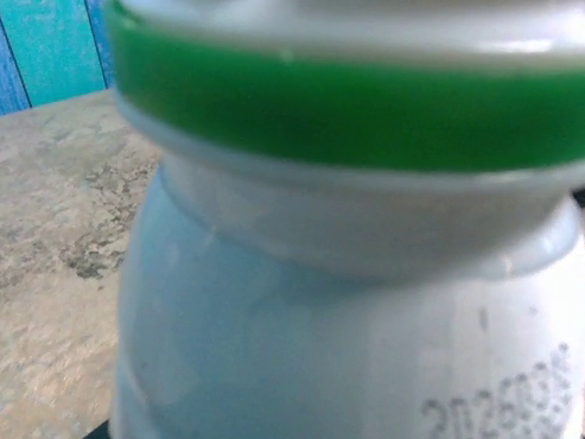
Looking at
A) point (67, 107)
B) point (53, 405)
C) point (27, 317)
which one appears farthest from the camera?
point (67, 107)

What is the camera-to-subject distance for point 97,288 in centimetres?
29.1

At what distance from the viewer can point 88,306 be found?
27.9cm

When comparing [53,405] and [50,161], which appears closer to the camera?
[53,405]

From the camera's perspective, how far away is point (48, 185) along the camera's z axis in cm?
39.9

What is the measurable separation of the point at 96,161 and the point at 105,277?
171 mm

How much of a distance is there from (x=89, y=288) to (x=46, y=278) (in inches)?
1.26

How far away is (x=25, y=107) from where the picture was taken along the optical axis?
1.841 ft

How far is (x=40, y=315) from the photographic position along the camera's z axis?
27.4 centimetres

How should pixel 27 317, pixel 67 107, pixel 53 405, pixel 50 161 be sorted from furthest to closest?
pixel 67 107
pixel 50 161
pixel 27 317
pixel 53 405

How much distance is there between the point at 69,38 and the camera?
0.572 m

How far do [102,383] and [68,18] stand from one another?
487mm

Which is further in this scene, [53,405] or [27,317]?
[27,317]

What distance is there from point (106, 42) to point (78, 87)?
0.219 feet

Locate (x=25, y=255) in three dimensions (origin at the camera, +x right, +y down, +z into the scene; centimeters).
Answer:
(-17.7, 2.4, 32.0)

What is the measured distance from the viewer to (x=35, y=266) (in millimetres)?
310

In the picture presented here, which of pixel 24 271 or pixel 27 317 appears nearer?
pixel 27 317

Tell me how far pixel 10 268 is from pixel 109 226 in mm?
68

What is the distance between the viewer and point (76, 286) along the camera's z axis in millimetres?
294

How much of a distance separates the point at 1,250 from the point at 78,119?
240 mm

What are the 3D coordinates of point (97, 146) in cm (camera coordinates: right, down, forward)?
(-18.7, -7.0, 46.4)

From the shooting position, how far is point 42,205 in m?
0.372

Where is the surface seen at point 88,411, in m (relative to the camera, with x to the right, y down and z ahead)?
(-0.095, 0.089, 0.220)
